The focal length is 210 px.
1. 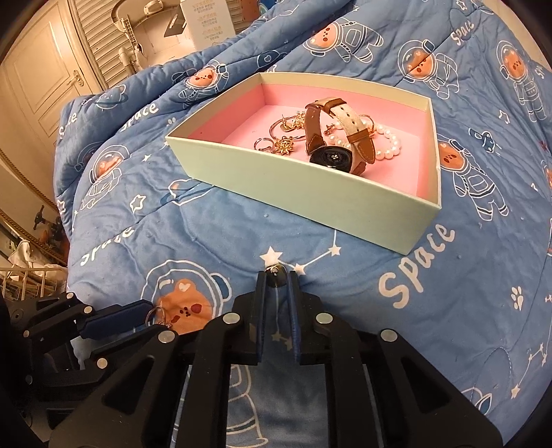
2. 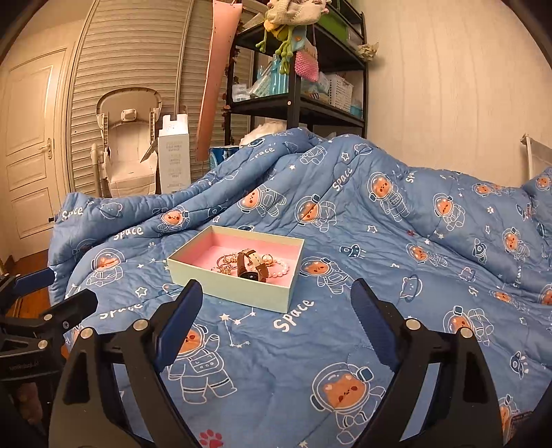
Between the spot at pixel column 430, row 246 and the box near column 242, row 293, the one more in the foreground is the box near column 242, row 293.
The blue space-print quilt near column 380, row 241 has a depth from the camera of 46 cm.
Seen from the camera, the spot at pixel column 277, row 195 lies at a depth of 49 cm.
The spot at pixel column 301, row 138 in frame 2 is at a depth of 69 cm.
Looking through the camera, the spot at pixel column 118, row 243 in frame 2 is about 35 cm away.
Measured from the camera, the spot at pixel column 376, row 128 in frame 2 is 124 cm away.
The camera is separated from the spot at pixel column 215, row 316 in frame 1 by 11 cm.
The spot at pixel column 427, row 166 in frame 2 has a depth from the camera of 105 cm.
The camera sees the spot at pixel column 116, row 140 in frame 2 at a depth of 106 cm.
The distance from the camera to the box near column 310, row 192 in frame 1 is 12 cm.
